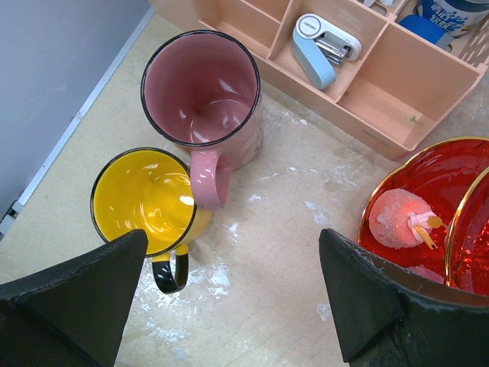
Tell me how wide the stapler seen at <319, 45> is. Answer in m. 0.057 m
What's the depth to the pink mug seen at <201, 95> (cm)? 29.2 cm
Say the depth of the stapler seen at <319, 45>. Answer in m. 0.280 m
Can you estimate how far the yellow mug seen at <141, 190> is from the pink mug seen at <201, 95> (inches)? 4.5 in
